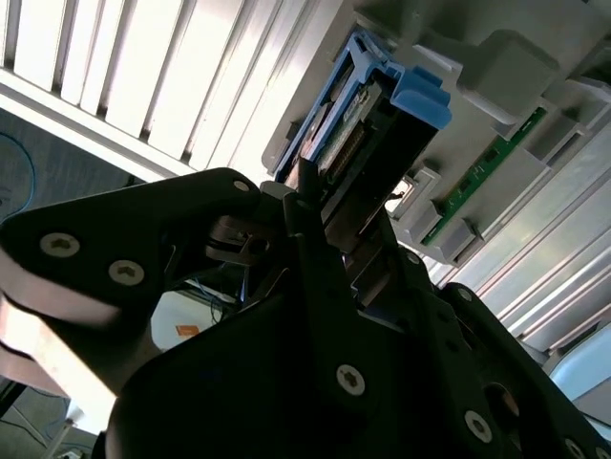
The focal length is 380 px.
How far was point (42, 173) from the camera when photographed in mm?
1315

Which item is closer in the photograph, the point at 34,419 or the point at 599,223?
the point at 599,223

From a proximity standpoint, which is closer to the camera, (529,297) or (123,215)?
(123,215)

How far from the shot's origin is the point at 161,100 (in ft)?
1.034

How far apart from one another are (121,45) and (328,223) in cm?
26.1

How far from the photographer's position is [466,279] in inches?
14.77

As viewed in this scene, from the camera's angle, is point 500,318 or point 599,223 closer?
point 599,223

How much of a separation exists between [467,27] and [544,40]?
0.054 meters

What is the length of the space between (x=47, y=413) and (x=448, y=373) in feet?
9.091

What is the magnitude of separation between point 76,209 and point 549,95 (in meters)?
0.315

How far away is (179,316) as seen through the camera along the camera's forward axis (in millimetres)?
1394

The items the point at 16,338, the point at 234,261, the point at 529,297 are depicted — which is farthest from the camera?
the point at 529,297

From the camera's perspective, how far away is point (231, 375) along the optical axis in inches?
2.55

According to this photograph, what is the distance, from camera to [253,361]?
69mm

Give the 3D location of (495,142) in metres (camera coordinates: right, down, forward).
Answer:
(0.149, -0.066, 0.292)

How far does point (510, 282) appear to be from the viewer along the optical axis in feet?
1.224

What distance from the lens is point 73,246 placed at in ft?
0.229

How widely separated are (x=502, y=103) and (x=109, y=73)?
295mm

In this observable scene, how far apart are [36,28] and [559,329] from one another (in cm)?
56.0

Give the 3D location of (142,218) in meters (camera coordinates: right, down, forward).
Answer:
(-0.036, -0.002, 0.083)

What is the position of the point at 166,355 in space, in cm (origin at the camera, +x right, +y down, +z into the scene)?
(-2.3, 2.2, 6.4)

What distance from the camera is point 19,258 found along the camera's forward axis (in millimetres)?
63

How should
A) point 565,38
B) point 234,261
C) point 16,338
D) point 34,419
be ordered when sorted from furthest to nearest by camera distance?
point 34,419 → point 565,38 → point 234,261 → point 16,338
